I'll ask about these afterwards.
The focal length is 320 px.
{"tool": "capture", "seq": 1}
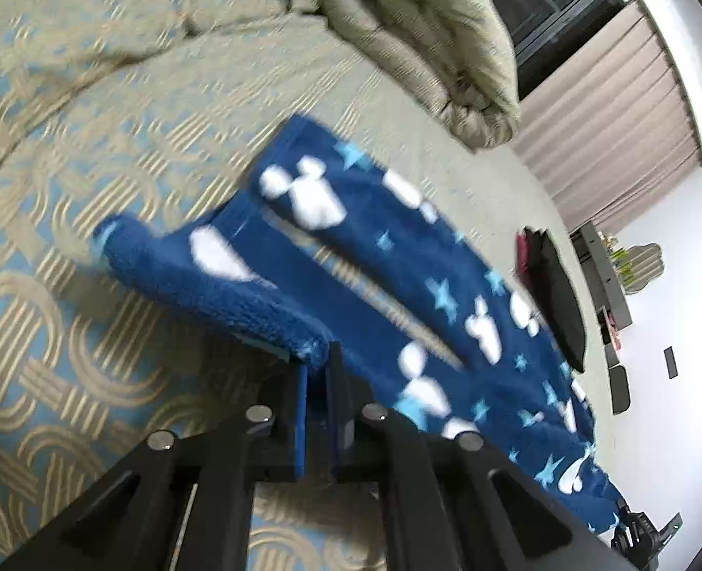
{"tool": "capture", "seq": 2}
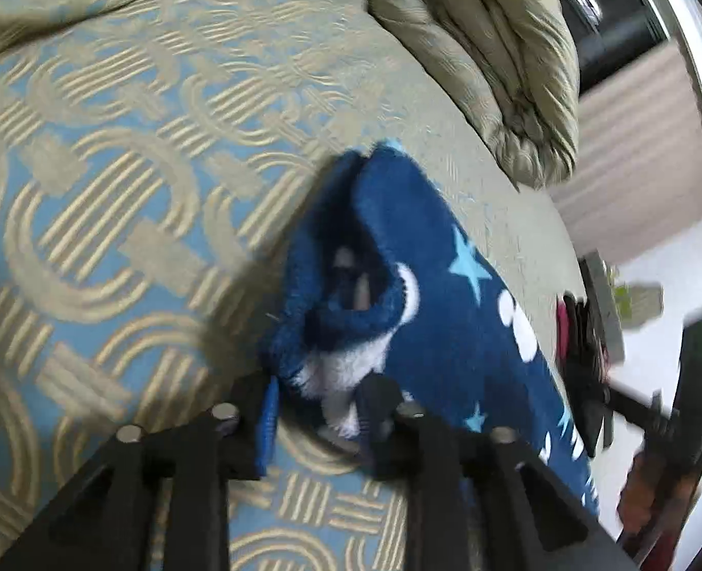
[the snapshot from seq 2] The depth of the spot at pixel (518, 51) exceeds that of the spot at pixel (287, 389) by 325 mm.
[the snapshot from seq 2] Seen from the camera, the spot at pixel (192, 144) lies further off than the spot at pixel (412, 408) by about 38 mm.
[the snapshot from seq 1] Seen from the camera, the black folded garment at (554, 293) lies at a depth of 536 mm.
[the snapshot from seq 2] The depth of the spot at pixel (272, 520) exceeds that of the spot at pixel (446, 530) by 51 mm.
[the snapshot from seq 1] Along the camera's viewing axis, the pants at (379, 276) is 292 mm out.
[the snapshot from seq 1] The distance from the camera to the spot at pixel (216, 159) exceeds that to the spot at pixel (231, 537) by 207 mm.
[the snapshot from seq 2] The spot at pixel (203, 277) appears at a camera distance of 111 mm.
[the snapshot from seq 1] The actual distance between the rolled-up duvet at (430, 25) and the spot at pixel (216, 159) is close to 716 mm.
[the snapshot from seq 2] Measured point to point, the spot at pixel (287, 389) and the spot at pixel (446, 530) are 80 mm apart.
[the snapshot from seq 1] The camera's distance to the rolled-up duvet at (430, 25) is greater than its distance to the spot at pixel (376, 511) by 388 mm.
